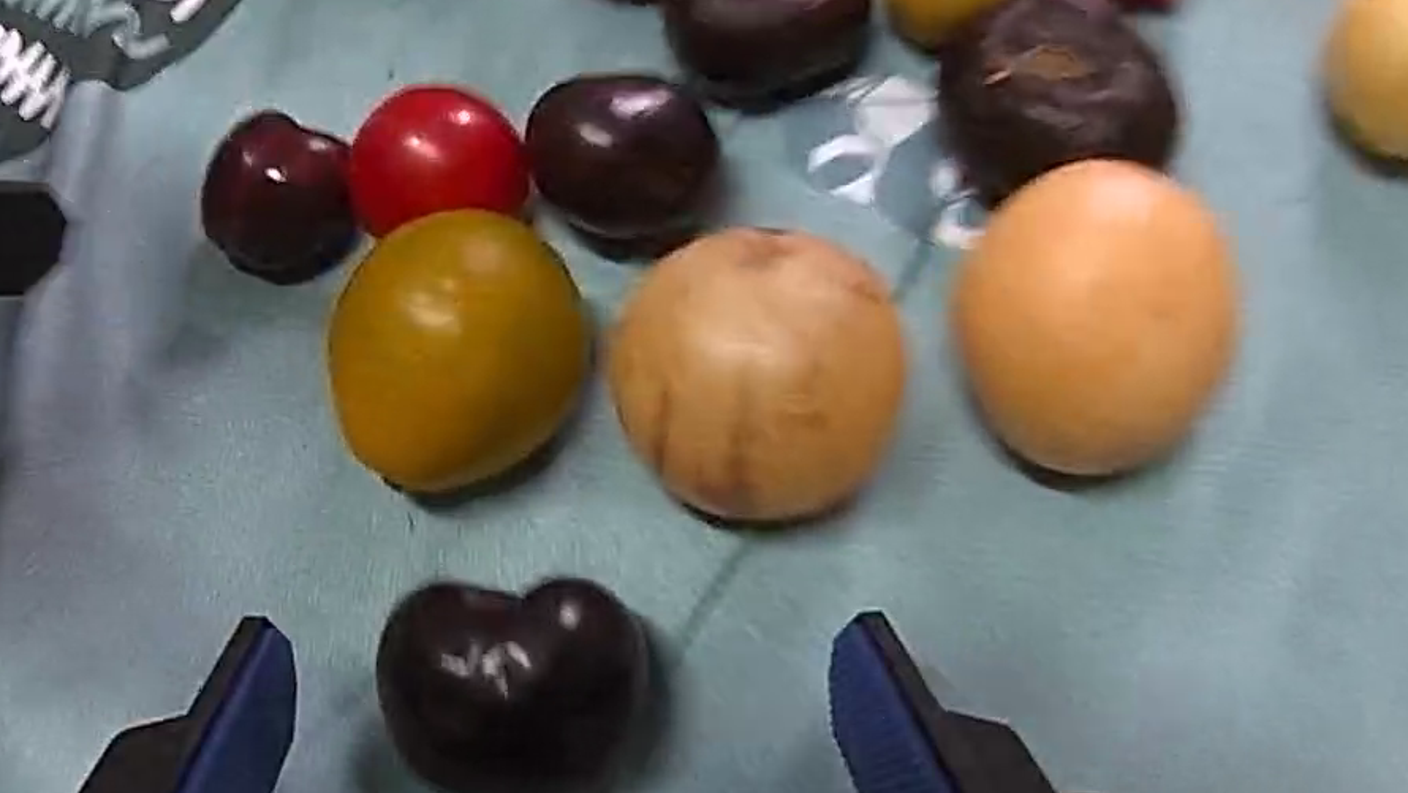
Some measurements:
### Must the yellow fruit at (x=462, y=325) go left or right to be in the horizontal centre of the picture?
right

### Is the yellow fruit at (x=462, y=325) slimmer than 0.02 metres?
no

